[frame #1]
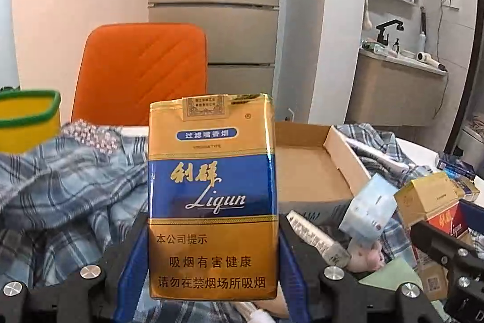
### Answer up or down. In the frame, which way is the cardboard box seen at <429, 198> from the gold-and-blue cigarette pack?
down

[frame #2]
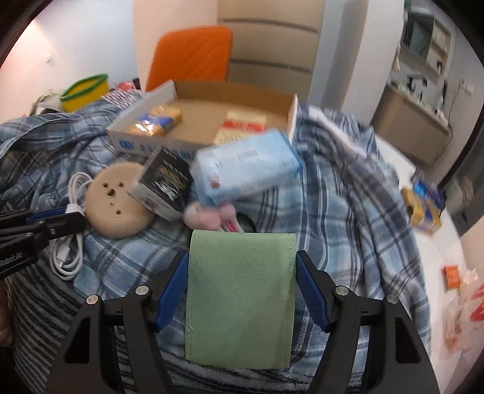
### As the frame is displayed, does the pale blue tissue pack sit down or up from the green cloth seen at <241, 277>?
up

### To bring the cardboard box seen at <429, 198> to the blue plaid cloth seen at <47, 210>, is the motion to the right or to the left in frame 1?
left

